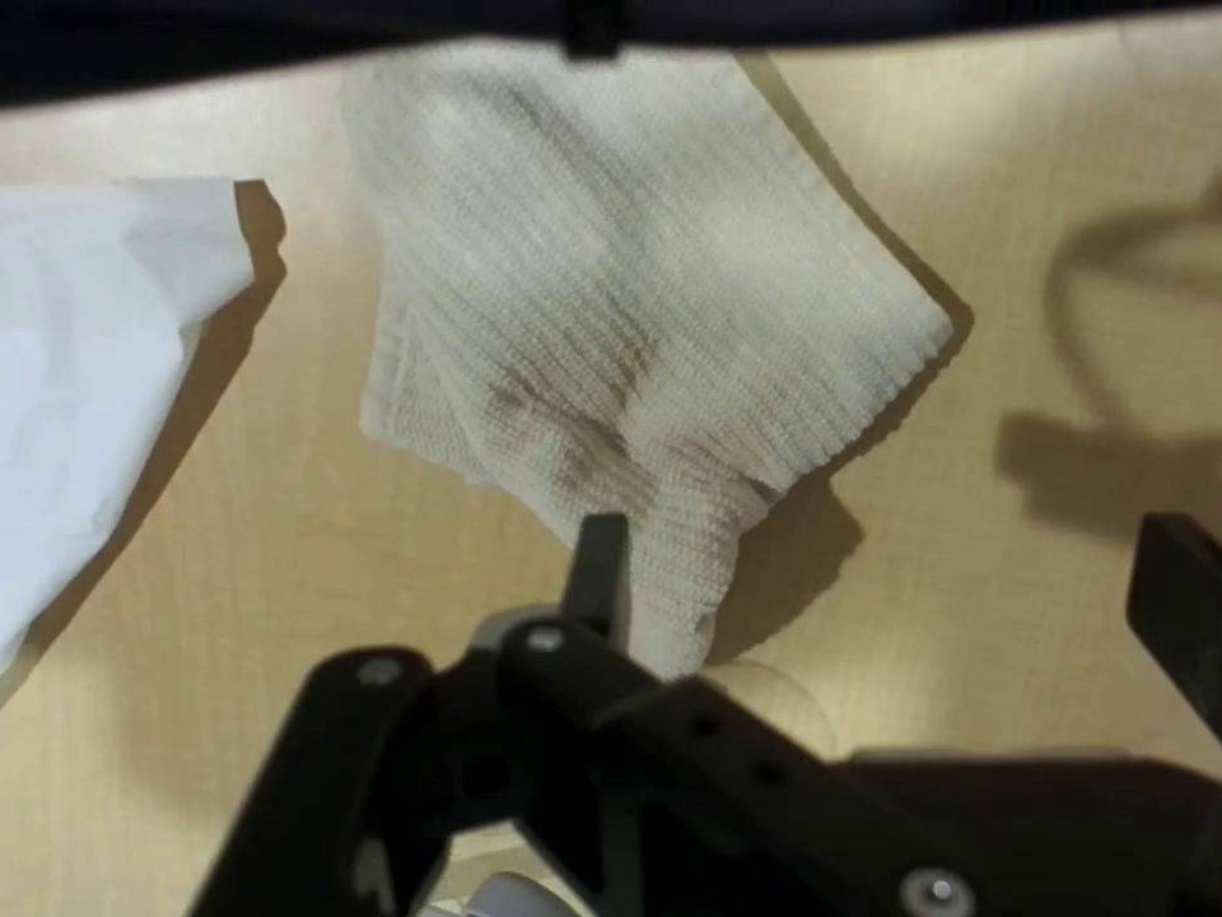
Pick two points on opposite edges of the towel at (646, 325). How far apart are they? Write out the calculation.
Physical size ≈ 17.3 cm
Opposite edges: (355, 82), (817, 468)
Size in the image = √((817 − 355)² + (468 − 82)²) = 602 px
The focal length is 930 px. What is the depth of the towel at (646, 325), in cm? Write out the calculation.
Depth = focal length × physical size ÷ size in the image = 930 × 17.3 ÷ 602 = 26.7 cm
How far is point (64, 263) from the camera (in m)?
0.301
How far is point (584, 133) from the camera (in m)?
0.267
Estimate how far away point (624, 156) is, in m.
0.272
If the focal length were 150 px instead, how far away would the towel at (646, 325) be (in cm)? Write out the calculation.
Depth = focal length × physical size ÷ size in the image = 150 × 17.3 ÷ 602 = 4.3 cm
